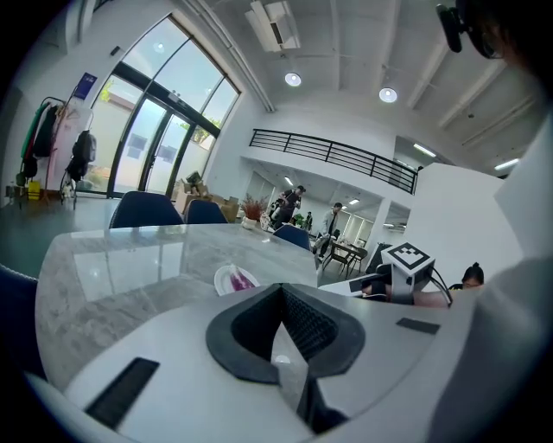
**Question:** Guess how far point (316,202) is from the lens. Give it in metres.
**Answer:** 7.40

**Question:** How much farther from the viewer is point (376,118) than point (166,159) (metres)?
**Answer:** 0.70

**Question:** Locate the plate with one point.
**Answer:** (225,279)

